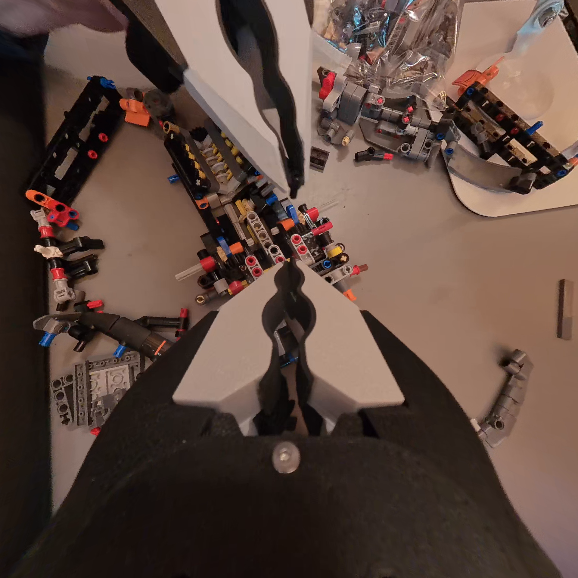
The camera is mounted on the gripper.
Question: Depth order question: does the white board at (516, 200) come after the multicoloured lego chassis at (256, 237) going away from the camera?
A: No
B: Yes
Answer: B

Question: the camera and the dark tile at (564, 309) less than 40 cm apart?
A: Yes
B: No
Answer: A

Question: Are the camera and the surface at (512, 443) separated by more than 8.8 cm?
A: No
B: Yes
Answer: B

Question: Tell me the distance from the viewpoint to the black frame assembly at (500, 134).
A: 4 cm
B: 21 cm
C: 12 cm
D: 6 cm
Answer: B

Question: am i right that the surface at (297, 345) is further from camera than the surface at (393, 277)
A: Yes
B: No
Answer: B

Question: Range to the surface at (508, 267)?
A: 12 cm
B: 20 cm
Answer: B

